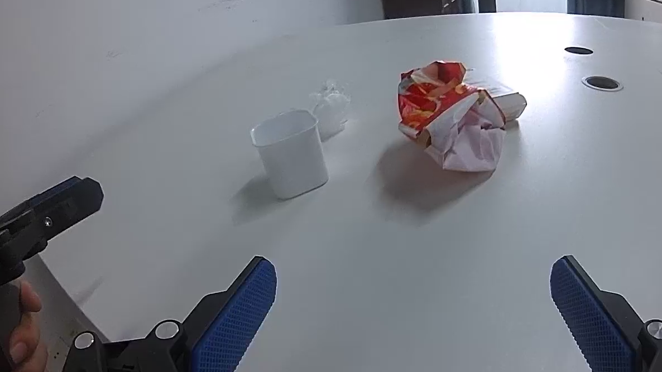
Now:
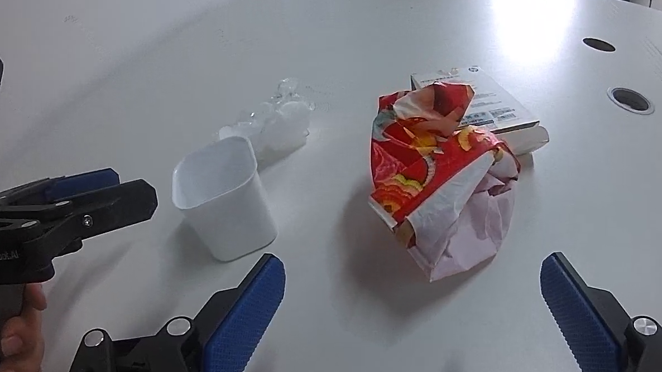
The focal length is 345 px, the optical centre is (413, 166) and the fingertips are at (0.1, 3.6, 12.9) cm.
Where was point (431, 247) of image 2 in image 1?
[441, 141]
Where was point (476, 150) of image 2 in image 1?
[466, 93]
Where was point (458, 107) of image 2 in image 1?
[455, 77]
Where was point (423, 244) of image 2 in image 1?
[436, 140]
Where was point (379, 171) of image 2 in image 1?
[405, 111]
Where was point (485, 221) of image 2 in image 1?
[480, 146]
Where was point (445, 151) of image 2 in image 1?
[446, 96]
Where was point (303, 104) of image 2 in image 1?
[343, 96]
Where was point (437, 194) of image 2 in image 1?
[443, 114]
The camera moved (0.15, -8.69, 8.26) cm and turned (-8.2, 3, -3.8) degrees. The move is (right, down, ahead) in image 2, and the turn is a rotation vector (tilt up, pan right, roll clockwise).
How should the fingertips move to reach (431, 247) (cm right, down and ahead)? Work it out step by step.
Same point in image 1: (441, 141)
Lens distortion: small
With the camera's turn undone = (441, 141) rotated by (8.2, -3, 3.8) degrees = (427, 92)
Disparity in y = 92 − 247 = -155 px
Pixels from centre = 92 − 166 = -74 px
Depth = (focal length × move down − pixels from centre × move ahead) ÷ disparity = (345 × (-8.69) − (-74) × 8.26) ÷ (-155) = (-2998.05 − (-611.24)) ÷ (-155) = -2386.81 ÷ (-155) = 15.4 cm
Right of the camera = (x − centre x) × depth ÷ focal length = (431 − 413) × 15.4 ÷ 345 = 0.8 cm
Down from the camera = (y − centre y) × depth ÷ focal length = (247 − 166) × 15.4 ÷ 345 = 3.6 cm
From the fingertips = (right, down, depth) − fingertips = (0.8, 3.6, 15.4) − (0.1, 3.6, 12.9) = (0.7, 0.0, 2.5) cm
If I closed now, would that point be between the fingertips? no
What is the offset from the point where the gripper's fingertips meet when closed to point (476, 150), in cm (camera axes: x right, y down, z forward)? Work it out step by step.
Same point in image 1: (466, 93)
Lens distortion: small
With the camera's turn undone = (466, 93) rotated by (8.2, -3, 3.8) degrees = (456, 43)
Disparity in y = 43 − 150 = -107 px
Pixels from centre = 43 − 166 = -123 px
Depth = (focal length × move down − pixels from centre × move ahead) ÷ disparity = (345 × (-8.69) − (-123) × 8.26) ÷ (-107) = (-2998.05 − (-1015.98)) ÷ (-107) = -1982.07 ÷ (-107) = 18.5 cm
Right of the camera = (x − centre x) × depth ÷ focal length = (476 − 413) × 18.5 ÷ 345 = 3.4 cm
Down from the camera = (y − centre y) × depth ÷ focal length = (150 − 166) × 18.5 ÷ 345 = -0.9 cm
From the fingertips = (right, down, depth) − fingertips = (3.4, -0.9, 18.5) − (0.1, 3.6, 12.9) = (3.3, -4.5, 5.6) cm
If I closed now, would that point be between the fingertips? no
